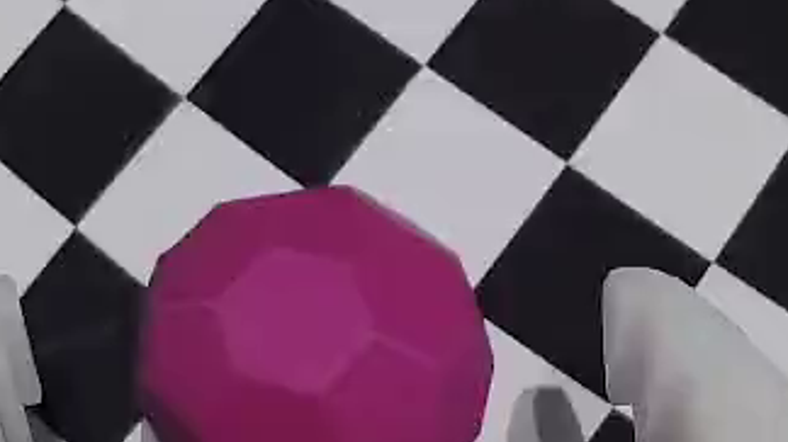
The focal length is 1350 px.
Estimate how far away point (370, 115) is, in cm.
15.2
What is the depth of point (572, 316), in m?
0.14
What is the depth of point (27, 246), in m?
0.14
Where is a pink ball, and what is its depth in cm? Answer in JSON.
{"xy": [322, 363], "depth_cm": 10.9}
